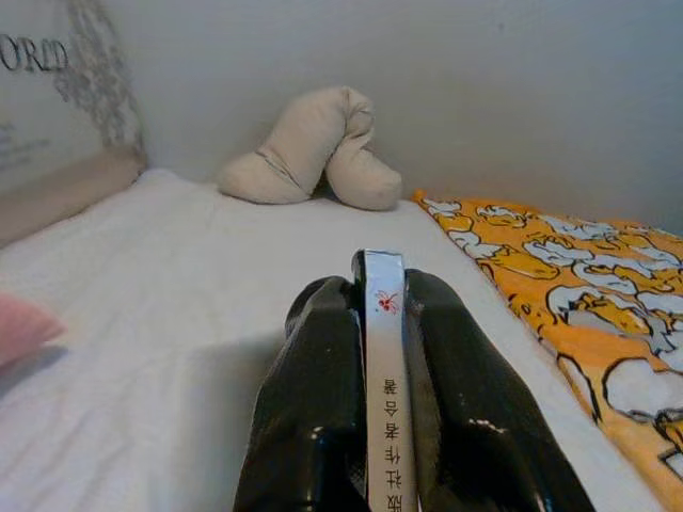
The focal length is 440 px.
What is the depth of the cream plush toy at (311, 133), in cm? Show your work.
Physical span ≈ 27.6 cm
Opposite edges: (308, 199), (314, 91)
Apparent span = √((314 - 308)² + (199 - 91)²) = 108 px
Depth = focal length × physical span / apparent span = 440 × 27.6 / 108 = 112.4 cm
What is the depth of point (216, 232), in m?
0.843
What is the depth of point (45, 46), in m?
0.838
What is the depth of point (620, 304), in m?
0.717
